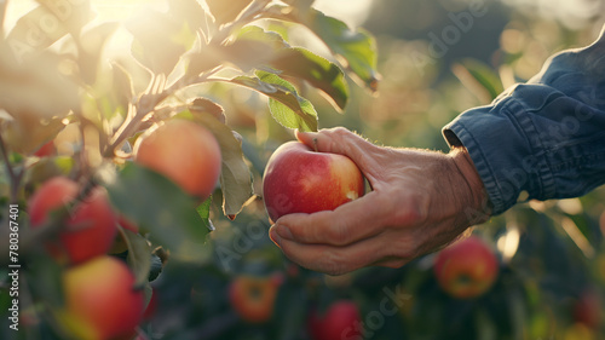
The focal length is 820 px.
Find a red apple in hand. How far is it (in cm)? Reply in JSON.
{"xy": [309, 180], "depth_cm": 63.2}
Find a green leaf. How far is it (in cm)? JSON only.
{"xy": [300, 64], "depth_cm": 56.9}
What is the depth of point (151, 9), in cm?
50.0
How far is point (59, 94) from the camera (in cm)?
45.7
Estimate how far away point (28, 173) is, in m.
0.521
